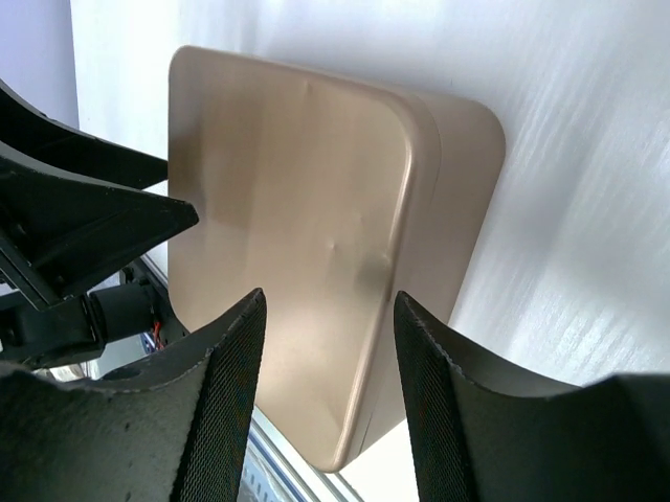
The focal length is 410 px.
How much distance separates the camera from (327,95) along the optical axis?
0.150m

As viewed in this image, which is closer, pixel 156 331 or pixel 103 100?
pixel 156 331

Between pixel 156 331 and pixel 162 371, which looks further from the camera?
pixel 156 331

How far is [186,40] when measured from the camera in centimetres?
33.7

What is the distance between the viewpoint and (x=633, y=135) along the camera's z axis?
0.140 m

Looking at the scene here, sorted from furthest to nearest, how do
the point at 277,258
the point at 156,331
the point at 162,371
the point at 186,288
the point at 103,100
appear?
the point at 103,100
the point at 156,331
the point at 186,288
the point at 277,258
the point at 162,371

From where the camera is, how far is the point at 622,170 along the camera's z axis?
0.144m

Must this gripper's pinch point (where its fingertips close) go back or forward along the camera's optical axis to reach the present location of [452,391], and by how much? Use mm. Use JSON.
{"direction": "back", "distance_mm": 70}

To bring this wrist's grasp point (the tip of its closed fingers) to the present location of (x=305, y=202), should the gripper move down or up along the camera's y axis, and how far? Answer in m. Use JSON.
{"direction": "up", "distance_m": 0.038}

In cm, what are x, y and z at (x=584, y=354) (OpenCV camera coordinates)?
(10.0, 4.2, 16.4)

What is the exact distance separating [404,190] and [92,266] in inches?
6.41

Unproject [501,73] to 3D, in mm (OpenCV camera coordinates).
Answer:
(68, -73, 167)

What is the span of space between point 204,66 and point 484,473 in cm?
21.0

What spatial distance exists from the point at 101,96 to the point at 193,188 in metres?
0.381

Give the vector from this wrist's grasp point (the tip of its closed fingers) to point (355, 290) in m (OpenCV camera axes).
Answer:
(0.010, -0.003, 0.008)

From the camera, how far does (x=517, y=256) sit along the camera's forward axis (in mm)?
176

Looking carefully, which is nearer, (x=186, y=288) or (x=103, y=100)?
(x=186, y=288)

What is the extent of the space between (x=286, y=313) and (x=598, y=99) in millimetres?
151

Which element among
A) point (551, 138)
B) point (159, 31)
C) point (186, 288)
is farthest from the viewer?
point (159, 31)

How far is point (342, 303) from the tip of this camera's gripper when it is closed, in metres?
0.016

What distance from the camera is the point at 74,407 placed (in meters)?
0.044

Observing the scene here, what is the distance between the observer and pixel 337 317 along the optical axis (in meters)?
0.168

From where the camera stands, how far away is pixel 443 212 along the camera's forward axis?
0.151m

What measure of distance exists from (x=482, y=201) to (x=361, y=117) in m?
0.067

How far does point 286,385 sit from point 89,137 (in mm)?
202

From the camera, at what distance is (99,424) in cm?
4.8

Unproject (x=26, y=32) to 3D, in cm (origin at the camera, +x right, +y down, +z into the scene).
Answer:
(-41.5, -29.2, 54.5)
